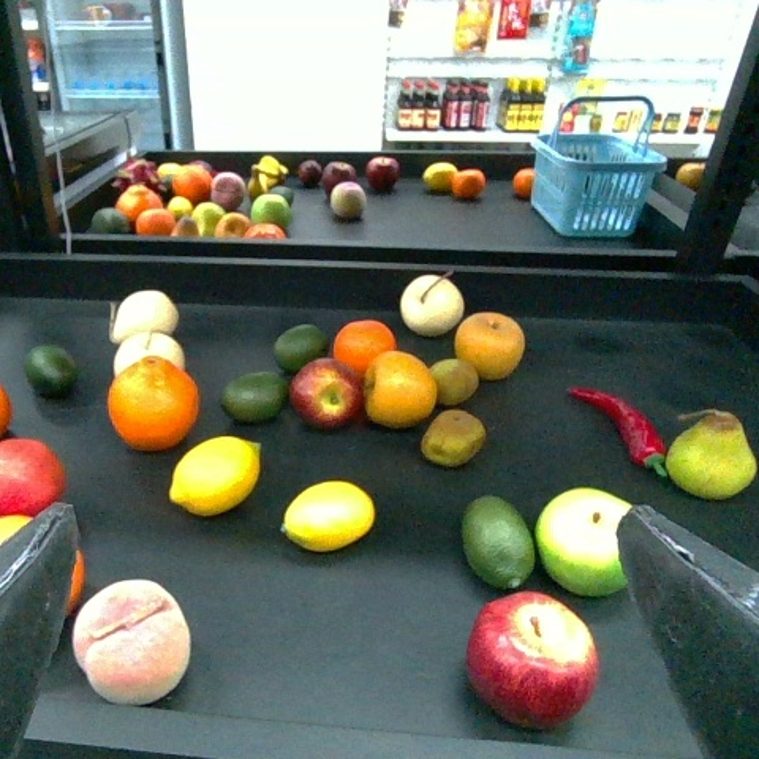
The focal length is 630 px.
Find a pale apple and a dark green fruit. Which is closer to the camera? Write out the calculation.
Pale apple: at (432, 305), depth ≈ 95.2 cm
Dark green fruit: at (497, 543), depth ≈ 55.8 cm
Compare the depths: 55.8 < 95.2
Closer to the camera: dark green fruit
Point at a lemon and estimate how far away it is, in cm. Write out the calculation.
Pixel: (326, 513)
Edge pixels: (283, 517), (375, 517)
Size in pixels = 375 − 283 = 92 px
Actual size ≈ 8.9 cm
Depth = focal length × actual size ÷ size in pixels = 630 × 8.9 ÷ 92 = 60.9 cm
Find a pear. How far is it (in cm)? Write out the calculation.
Pixel: (710, 456)
Edge pixels: (709, 410), (709, 500)
Size in pixels = 500 − 410 = 90 px
Actual size ≈ 9.4 cm
Depth = focal length × actual size ÷ size in pixels = 630 × 9.4 ÷ 90 = 65.8 cm
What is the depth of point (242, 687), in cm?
48.6
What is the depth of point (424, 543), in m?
0.61
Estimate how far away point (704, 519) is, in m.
0.62
